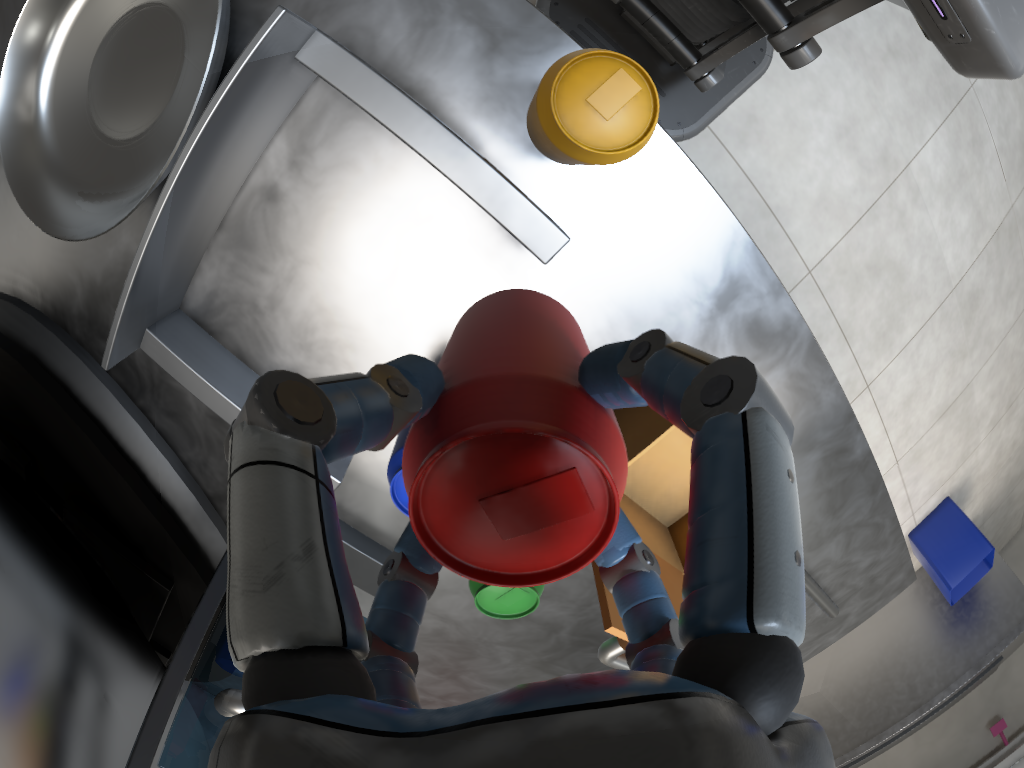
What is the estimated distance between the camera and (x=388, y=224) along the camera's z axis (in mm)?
308

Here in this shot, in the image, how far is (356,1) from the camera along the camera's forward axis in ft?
0.747

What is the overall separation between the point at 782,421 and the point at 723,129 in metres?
1.285

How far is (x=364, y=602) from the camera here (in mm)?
507

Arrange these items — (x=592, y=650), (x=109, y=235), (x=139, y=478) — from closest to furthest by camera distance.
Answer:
(x=109, y=235), (x=139, y=478), (x=592, y=650)

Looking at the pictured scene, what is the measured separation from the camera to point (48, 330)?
0.305 m

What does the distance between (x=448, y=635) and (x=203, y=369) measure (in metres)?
0.449

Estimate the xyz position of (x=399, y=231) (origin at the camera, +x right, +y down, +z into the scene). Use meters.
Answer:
(-0.081, -0.110, 0.310)

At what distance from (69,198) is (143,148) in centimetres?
9.2

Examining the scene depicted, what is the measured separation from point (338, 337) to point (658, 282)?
25.6 centimetres

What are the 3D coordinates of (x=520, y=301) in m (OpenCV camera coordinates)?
(0.003, -0.031, 0.167)

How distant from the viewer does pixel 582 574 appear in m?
0.483

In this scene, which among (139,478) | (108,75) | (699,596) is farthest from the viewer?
(139,478)

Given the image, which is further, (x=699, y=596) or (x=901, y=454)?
(x=901, y=454)

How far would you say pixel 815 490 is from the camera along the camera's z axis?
442 millimetres

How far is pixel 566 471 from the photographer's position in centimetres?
9.9

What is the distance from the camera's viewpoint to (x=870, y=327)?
1.273 meters

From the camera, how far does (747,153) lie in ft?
3.391

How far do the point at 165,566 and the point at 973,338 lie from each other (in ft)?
8.782

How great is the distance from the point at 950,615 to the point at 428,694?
3.294 meters

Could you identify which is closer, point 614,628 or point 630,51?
point 614,628

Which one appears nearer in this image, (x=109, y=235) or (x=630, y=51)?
(x=109, y=235)

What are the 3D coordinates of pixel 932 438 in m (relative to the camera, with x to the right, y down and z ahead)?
(2.043, 0.265, 1.532)
